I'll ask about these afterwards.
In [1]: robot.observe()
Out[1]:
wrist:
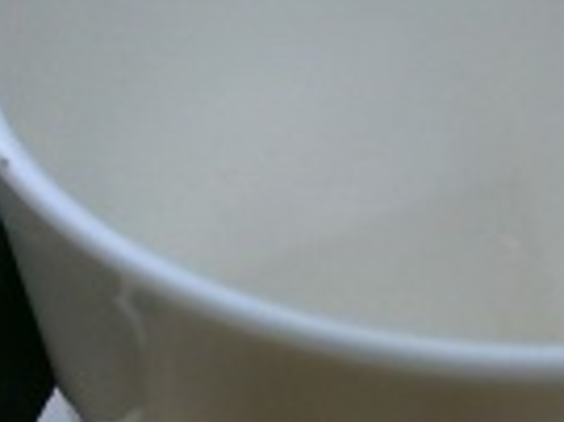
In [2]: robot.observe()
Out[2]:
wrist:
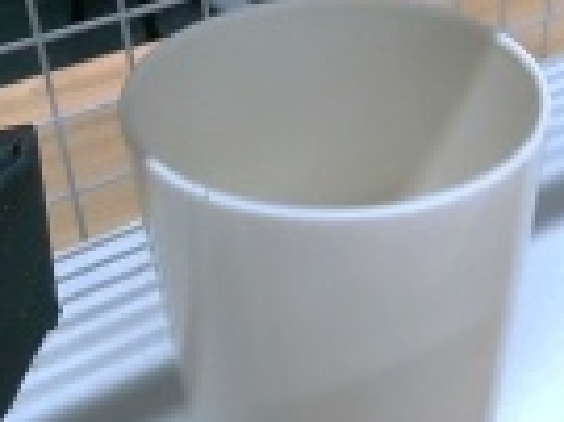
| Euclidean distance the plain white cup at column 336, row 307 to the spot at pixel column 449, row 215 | 0.9 in |
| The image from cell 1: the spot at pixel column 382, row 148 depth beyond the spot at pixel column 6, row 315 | 1.7 in |
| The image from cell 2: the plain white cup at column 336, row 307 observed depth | 5.4 in |
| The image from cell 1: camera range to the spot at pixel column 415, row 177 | 5.1 in |
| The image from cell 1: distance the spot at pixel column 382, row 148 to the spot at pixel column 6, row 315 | 2.4 in |
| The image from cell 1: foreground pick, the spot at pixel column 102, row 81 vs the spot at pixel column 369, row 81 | the spot at pixel column 102, row 81 |
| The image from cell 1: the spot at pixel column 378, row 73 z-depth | 4.8 in |
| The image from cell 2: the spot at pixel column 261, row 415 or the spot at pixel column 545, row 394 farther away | the spot at pixel column 545, row 394 |
